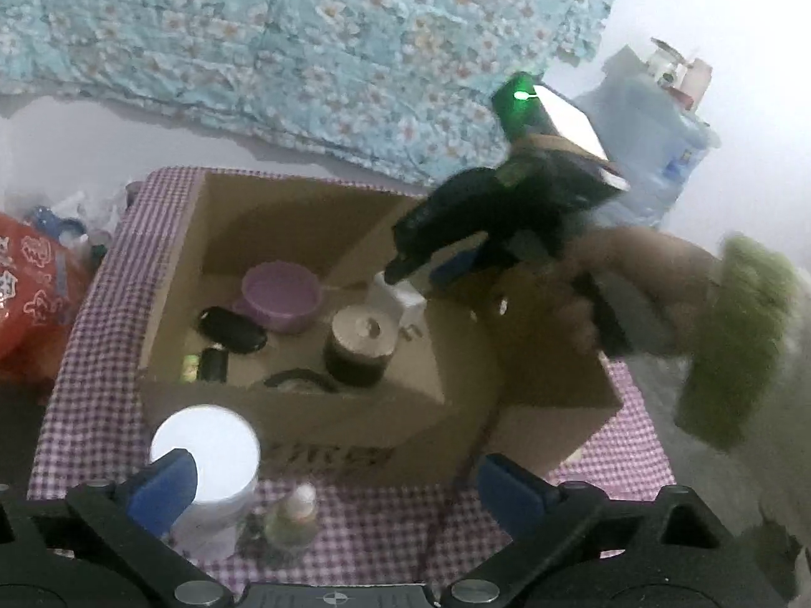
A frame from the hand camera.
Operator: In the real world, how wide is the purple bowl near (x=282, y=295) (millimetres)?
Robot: About 71 millimetres.
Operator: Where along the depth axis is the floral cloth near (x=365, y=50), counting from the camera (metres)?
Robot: The camera is 0.813 metres from the floral cloth near (x=365, y=50).
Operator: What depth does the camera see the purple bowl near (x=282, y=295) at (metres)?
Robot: 0.405 metres or so.
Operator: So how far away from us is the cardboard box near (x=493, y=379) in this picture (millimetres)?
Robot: Estimated at 421 millimetres.
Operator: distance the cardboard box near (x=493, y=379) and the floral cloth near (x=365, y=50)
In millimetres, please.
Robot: It's about 750 millimetres.
